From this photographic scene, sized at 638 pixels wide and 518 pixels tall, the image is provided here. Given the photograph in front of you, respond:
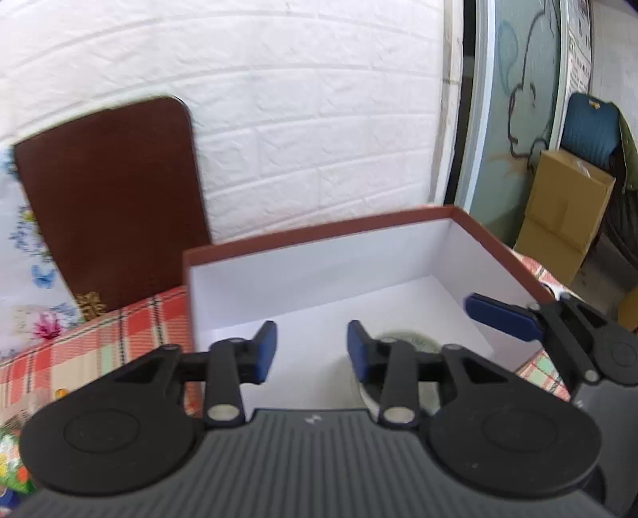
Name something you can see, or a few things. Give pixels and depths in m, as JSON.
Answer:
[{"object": "box", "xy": [319, 287], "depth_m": 0.304}, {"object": "checked tablecloth", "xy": [130, 330], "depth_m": 0.291}]

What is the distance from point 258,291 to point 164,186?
0.532 ft

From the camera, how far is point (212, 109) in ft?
1.00

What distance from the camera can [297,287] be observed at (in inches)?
11.49

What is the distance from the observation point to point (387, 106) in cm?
44.0

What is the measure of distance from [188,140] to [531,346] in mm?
405

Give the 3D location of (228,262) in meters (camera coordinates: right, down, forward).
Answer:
(-0.068, 0.004, 0.243)

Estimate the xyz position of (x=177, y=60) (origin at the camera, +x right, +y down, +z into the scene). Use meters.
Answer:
(-0.147, -0.218, 0.252)

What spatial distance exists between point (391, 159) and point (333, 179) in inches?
5.21

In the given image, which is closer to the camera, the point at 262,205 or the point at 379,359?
the point at 379,359

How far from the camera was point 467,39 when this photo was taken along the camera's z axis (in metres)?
0.45

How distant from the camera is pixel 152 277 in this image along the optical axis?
0.34m

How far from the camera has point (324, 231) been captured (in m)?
0.27

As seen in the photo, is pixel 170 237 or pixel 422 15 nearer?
pixel 170 237

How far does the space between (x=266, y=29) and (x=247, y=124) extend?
0.13 metres

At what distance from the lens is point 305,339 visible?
291mm

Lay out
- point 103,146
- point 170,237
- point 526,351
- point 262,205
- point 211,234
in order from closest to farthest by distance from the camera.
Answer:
point 526,351
point 103,146
point 170,237
point 211,234
point 262,205

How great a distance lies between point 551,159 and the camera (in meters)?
0.77
